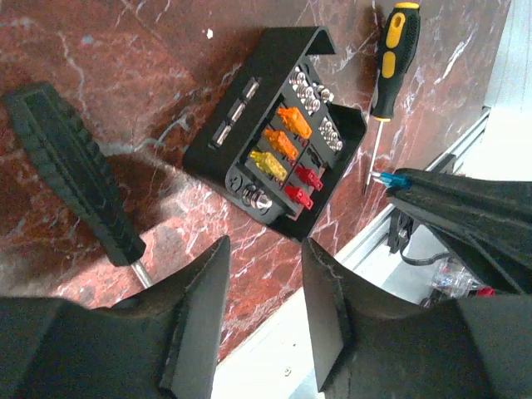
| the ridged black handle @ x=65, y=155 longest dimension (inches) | 2.8 |
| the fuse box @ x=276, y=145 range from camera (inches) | 6.1 |
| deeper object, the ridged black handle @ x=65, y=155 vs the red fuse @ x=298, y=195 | red fuse |
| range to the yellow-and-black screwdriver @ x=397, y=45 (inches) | 9.2 |
